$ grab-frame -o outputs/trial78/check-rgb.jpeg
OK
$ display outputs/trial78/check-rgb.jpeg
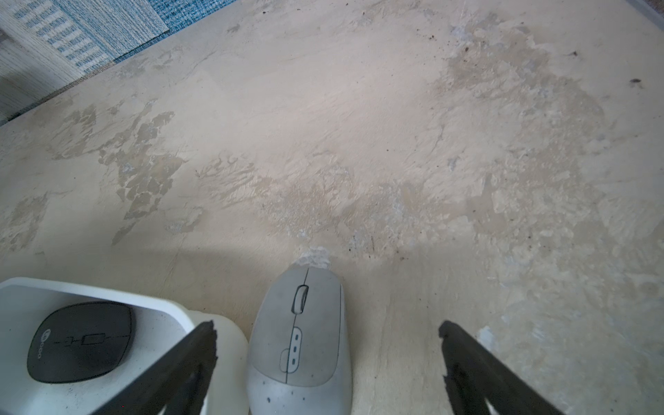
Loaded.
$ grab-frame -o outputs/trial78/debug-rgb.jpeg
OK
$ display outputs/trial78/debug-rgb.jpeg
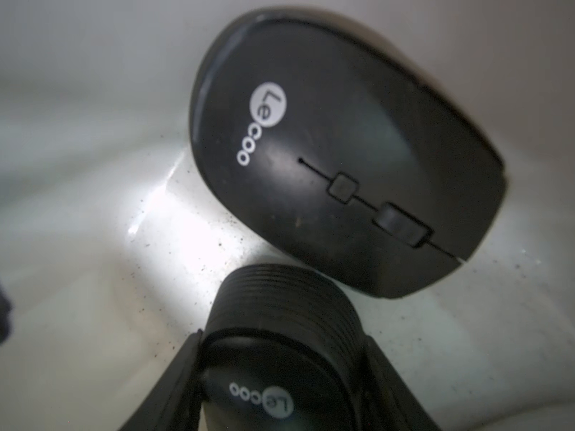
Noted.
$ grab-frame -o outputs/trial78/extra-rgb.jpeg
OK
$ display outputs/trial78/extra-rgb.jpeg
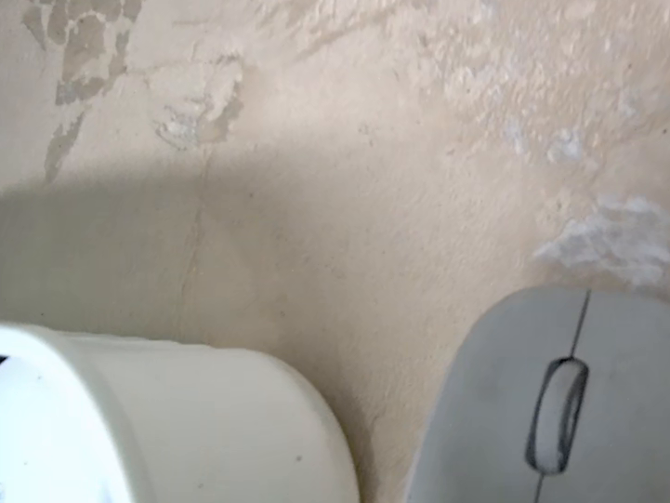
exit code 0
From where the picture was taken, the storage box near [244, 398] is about 16.0 cm away.
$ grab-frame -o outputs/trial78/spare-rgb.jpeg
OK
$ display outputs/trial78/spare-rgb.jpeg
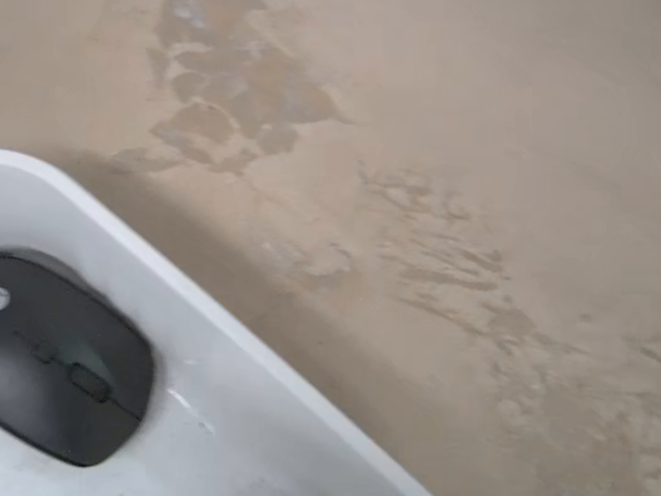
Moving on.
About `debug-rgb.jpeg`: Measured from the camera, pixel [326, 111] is 6.3 cm away.
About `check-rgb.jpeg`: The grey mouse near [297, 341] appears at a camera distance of 14.2 cm.
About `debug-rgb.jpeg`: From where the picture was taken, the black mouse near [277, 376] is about 6.7 cm away.
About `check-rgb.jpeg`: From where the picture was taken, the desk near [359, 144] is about 22.4 cm away.
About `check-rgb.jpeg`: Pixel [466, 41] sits 23.3 cm from the camera.
